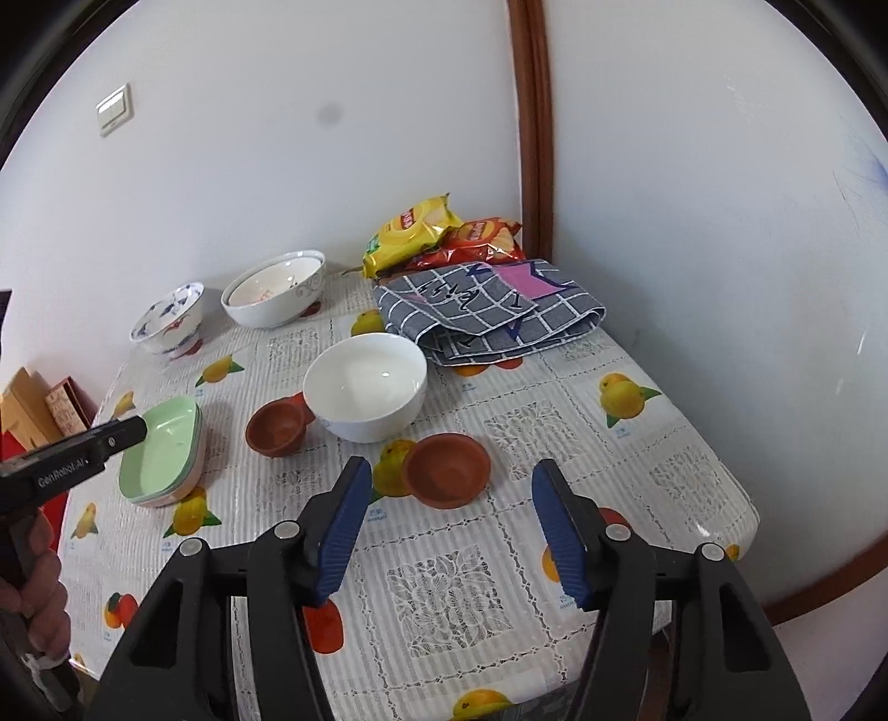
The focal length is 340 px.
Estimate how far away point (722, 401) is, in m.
0.37
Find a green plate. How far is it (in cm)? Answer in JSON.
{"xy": [171, 431], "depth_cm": 33.0}
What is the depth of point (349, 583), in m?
0.23
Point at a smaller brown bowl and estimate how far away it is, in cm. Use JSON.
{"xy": [445, 469], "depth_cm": 29.0}
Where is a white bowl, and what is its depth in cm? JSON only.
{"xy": [365, 386], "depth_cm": 36.7}
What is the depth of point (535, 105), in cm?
49.7
